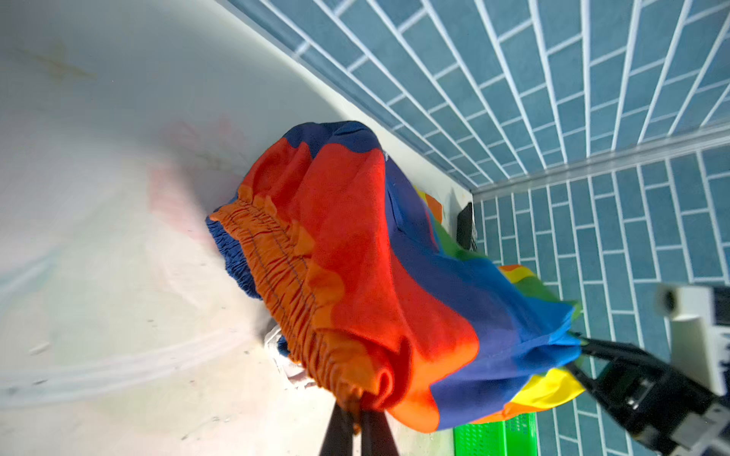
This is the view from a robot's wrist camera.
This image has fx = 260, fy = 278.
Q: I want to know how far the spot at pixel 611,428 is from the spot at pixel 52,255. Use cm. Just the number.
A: 93.6
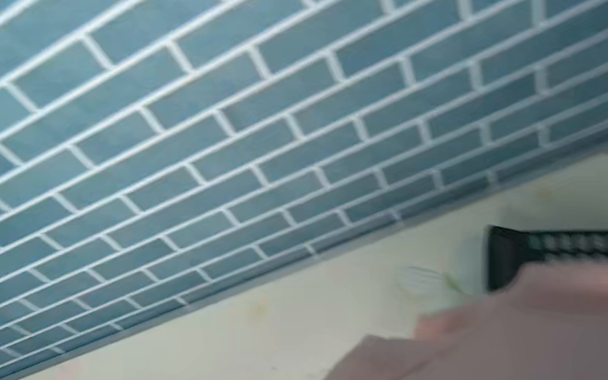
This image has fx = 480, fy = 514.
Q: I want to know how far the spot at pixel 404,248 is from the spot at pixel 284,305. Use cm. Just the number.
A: 17.0
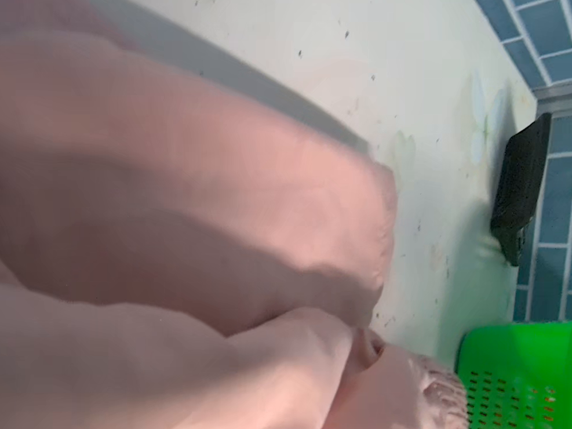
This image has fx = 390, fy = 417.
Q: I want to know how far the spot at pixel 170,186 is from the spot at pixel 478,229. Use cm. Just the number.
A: 40.2
